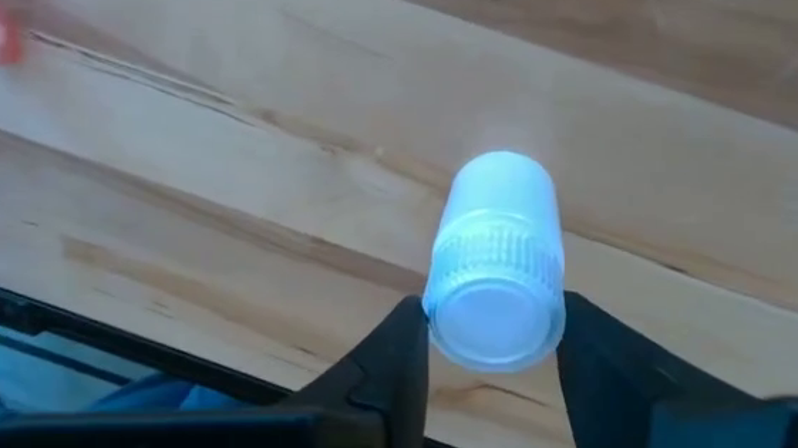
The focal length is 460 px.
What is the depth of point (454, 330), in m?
0.097
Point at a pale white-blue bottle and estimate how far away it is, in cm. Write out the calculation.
Pixel: (498, 249)
Endpoints: (431, 261), (564, 261)
Apparent size = 564 − 431 = 133 px
Actual size ≈ 3.0 cm
Distance = focal length × actual size / apparent size = 460 × 3.0 / 133 = 10.4 cm
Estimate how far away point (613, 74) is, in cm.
12.8
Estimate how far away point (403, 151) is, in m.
0.152
